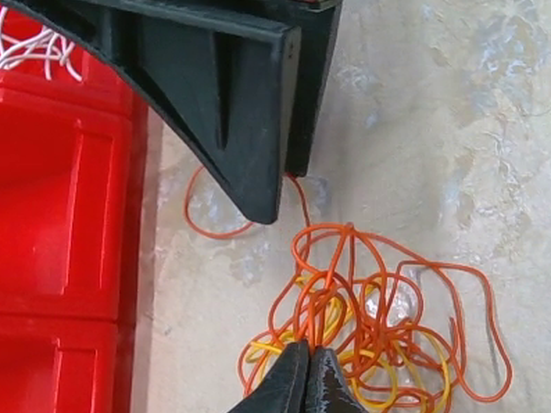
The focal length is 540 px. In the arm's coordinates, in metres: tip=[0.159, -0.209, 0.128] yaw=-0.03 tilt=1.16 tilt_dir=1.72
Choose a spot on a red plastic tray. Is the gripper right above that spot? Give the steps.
Red plastic tray: pixel (9, 182)
Going straight down, the gripper lands at: (412, 387)
Error right in the picture ≈ -0.268 m
Error up in the picture ≈ 0.142 m
Picture right, in the arm's axes = (cos(yaw), sin(yaw)) = (cos(-0.03), sin(-0.03)) = (1.000, -0.030)
Picture up, in the arm's axes = (-sin(yaw), cos(yaw)) = (0.030, 1.000)
Move = error right × picture right + error up × picture up = -0.268 × (1.000, -0.030) + 0.142 × (0.030, 1.000) = (-0.264, 0.150) m
Target = tip + move = (0.159, -0.209) + (-0.264, 0.150) = (-0.105, -0.059) m
Distance to move = √((-0.264)² + 0.150²) = 0.304 m
Lined up (within 0.02 m)? 0.304 ≥ 0.02, so no
